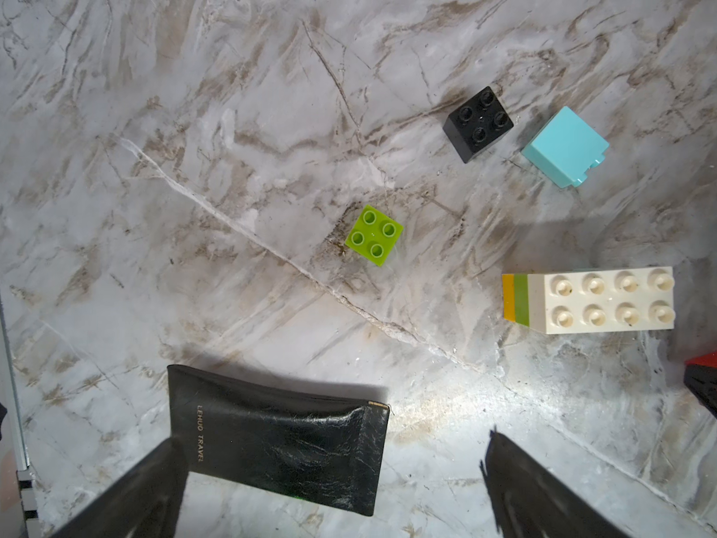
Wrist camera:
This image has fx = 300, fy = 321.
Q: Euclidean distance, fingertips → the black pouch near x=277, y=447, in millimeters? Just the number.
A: 160
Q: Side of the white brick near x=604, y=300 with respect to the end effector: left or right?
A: right
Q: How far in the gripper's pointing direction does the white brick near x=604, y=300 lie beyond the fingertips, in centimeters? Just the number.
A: 8.0
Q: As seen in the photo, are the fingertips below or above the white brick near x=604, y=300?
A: below
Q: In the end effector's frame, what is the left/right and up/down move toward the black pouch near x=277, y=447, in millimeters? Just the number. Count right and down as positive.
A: (-44, 124)
